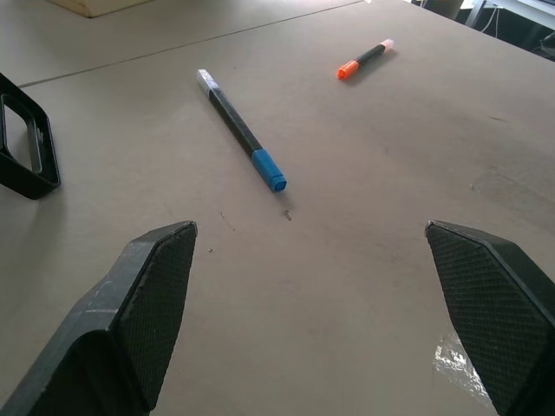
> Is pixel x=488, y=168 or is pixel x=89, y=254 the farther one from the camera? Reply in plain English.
My answer is pixel x=488, y=168.
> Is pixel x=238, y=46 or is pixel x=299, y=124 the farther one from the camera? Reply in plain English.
My answer is pixel x=238, y=46.
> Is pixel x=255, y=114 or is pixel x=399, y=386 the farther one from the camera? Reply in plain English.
My answer is pixel x=255, y=114.
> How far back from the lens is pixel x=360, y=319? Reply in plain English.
That's 152 mm.
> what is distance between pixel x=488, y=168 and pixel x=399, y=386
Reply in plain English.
Approximately 200 mm.
